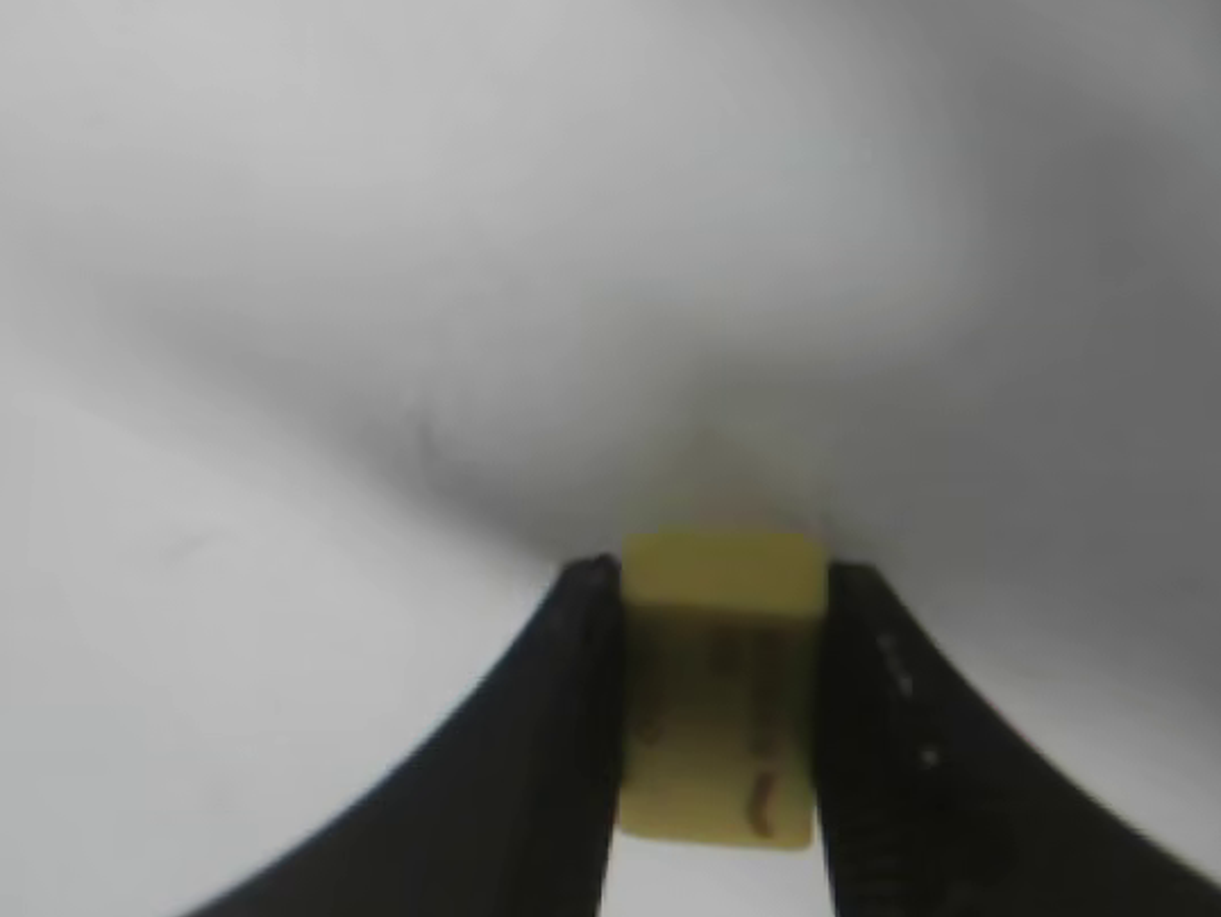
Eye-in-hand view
How long do you think the yellow eraser is? In centimetres, please.
Answer: 3.3 cm
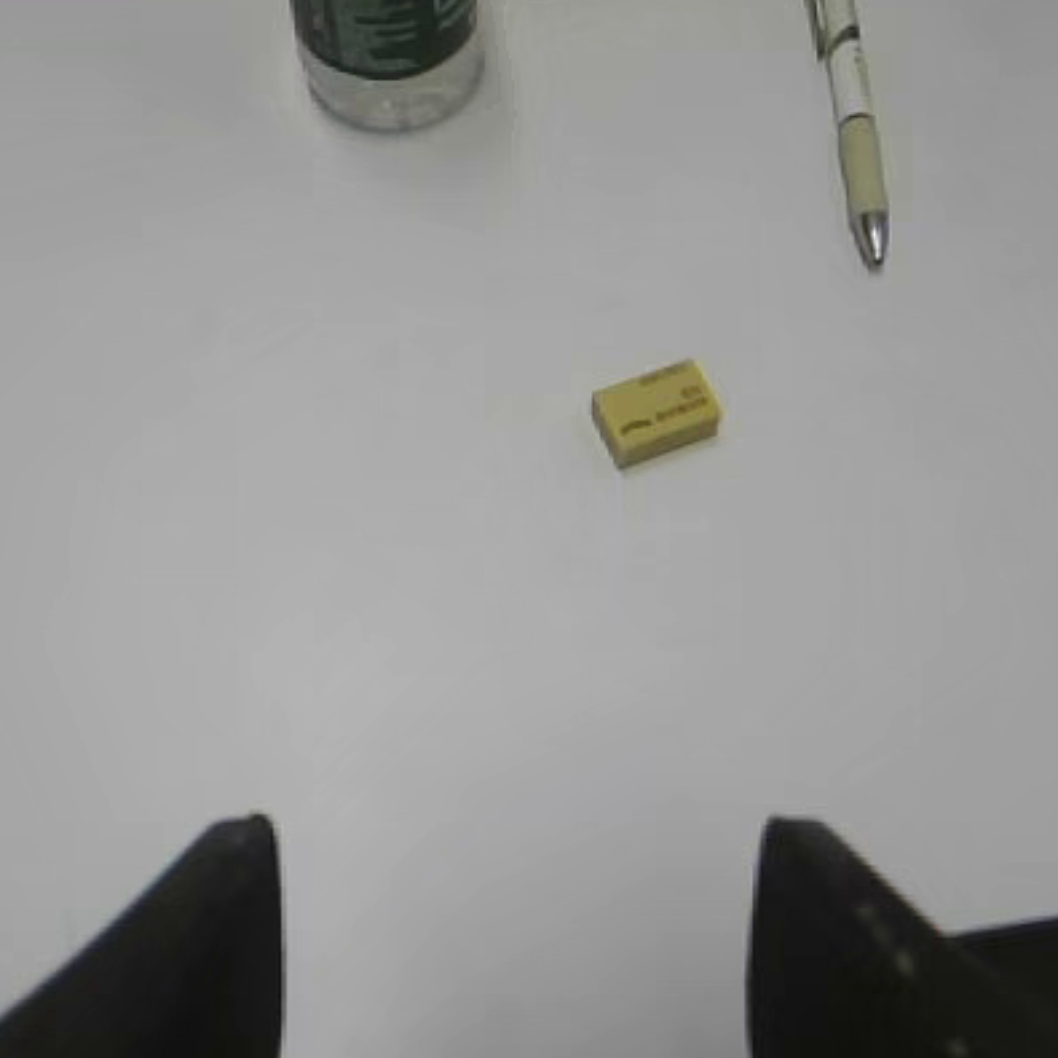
How long do you think the eraser is? In centimetres, please.
Answer: 3.5 cm
